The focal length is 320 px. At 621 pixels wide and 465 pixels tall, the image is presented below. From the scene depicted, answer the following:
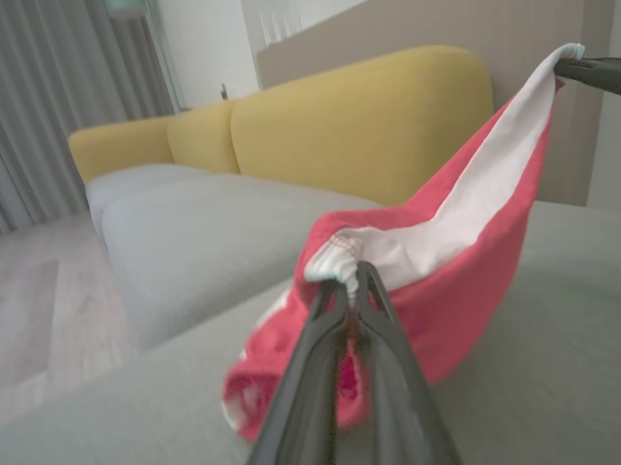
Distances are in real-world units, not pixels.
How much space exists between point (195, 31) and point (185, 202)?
6.024 feet

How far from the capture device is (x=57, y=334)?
1135 millimetres

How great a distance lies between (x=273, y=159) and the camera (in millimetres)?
1274

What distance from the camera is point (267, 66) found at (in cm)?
169.5

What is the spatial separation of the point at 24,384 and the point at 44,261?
1.207 m

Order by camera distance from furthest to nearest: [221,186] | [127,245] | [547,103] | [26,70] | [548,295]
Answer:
[26,70], [221,186], [127,245], [548,295], [547,103]

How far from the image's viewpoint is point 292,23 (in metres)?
1.765

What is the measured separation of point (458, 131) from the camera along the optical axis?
703 millimetres

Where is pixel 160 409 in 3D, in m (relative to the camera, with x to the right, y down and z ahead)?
(-0.115, 0.137, 0.248)

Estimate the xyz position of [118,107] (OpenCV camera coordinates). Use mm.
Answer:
(-1736, -1140, 3105)

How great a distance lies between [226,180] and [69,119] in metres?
2.515

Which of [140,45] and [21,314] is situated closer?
[21,314]

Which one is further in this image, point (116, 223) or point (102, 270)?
point (102, 270)

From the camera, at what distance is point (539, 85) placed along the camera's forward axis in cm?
20.7

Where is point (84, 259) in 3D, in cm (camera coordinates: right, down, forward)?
(-119.9, 14.9, 180.4)

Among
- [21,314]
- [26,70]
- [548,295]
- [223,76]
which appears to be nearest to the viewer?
[548,295]

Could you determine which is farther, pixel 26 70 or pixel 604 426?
pixel 26 70

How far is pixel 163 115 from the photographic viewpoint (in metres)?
3.302

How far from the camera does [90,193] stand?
1889mm

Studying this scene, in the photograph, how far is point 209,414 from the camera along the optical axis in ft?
0.756

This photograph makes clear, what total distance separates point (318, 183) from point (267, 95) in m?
0.452

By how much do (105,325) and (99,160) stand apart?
65.80 inches

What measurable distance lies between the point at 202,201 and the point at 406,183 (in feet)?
1.871
